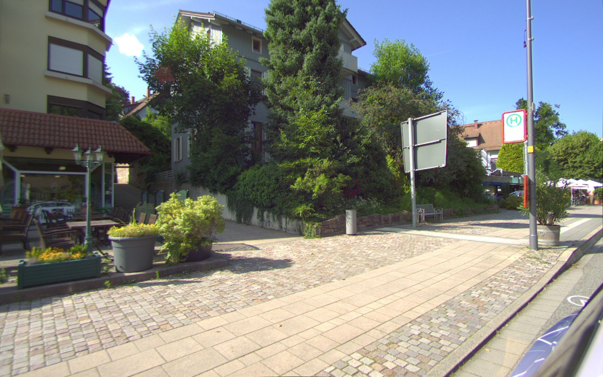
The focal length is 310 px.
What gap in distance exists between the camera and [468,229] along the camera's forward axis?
11.0m

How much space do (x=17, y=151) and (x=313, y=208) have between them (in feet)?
38.4

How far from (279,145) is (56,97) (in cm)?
1163

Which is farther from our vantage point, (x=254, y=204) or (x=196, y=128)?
(x=196, y=128)

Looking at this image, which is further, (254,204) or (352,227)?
(254,204)

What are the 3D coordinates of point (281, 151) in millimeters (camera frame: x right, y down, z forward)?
(-572, -1166, 11243)

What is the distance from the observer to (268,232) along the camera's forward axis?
10.9 m

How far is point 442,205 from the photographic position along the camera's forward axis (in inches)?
658

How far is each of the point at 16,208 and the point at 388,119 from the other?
1768 cm

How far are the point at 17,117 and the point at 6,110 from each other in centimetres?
49

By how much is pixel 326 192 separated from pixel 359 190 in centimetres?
274

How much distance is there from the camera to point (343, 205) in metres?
12.2

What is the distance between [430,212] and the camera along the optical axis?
45.6ft

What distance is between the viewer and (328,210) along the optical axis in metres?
11.2

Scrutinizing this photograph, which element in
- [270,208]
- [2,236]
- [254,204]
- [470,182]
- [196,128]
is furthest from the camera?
[470,182]

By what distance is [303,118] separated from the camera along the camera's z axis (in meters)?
10.7

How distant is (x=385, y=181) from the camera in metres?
14.0

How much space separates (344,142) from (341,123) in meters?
1.95

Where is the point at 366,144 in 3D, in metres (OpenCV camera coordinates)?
(3.28, -1.88, 14.89)

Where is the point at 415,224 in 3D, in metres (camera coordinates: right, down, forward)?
(4.57, 1.46, 12.02)

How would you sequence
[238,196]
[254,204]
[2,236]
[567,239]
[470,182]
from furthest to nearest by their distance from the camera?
[470,182]
[238,196]
[254,204]
[567,239]
[2,236]

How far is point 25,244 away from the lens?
331 inches
